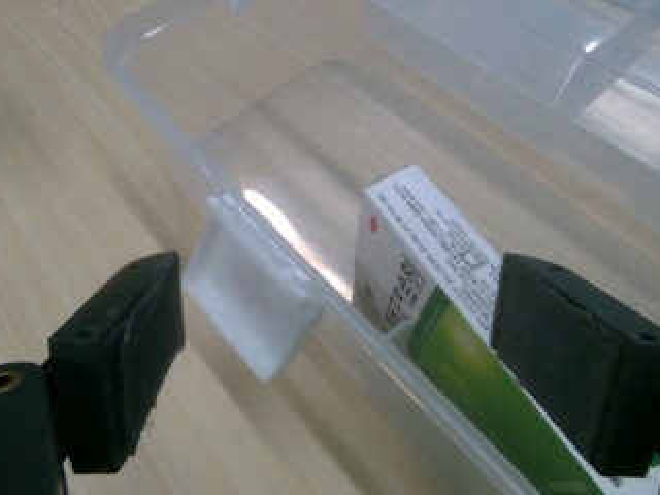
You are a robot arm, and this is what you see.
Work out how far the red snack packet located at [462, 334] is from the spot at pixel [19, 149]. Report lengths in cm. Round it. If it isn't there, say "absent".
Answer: absent
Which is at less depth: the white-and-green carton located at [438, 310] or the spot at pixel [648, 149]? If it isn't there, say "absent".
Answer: The white-and-green carton located at [438, 310].
